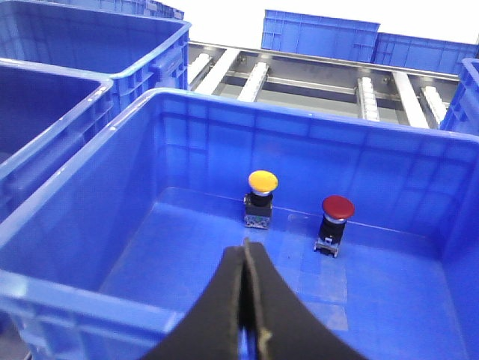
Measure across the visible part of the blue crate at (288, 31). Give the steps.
True span: about 33.6 cm
Edges: (263, 29), (374, 43)
Apparent span = sqrt((374 - 263)^2 + (43 - 29)^2) = 112 px
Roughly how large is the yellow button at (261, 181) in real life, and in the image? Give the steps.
True span: about 3.6 cm
Edges: (248, 181), (278, 181)
Apparent span = 278 - 248 = 30 px
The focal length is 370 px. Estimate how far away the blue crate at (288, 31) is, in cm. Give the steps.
Depth = focal length * true span / apparent span = 370 * 33.6 / 112 = 111.0 cm
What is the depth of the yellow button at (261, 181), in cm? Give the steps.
Depth = focal length * true span / apparent span = 370 * 3.6 / 30 = 44.4 cm
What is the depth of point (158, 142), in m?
0.483
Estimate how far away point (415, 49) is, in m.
1.264
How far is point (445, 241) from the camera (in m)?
0.456
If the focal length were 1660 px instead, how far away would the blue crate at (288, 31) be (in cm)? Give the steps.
Depth = focal length * true span / apparent span = 1660 * 33.6 / 112 = 498.0 cm
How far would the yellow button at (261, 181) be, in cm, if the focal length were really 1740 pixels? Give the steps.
Depth = focal length * true span / apparent span = 1740 * 3.6 / 30 = 208.8 cm
